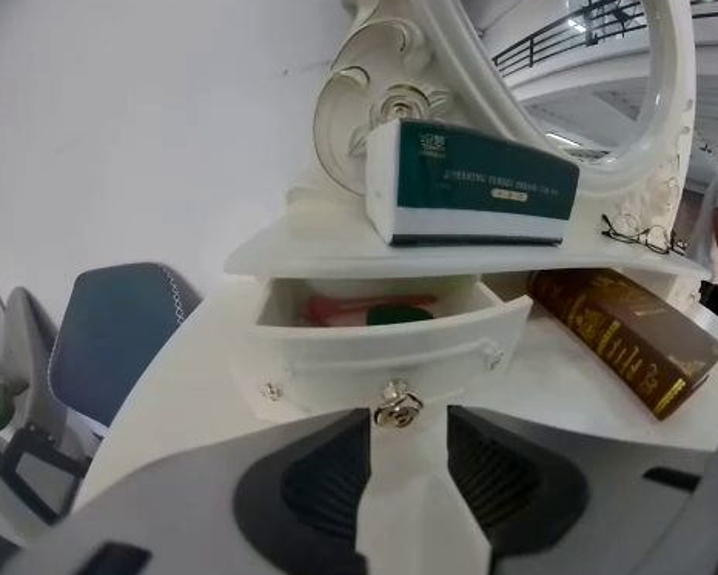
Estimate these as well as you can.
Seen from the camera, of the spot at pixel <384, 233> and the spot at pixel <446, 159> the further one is the spot at pixel <384, 233>.
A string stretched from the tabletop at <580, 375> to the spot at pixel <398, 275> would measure nineteen centimetres.
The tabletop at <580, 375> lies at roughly fourteen centimetres from the camera.
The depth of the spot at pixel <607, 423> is nine centimetres.
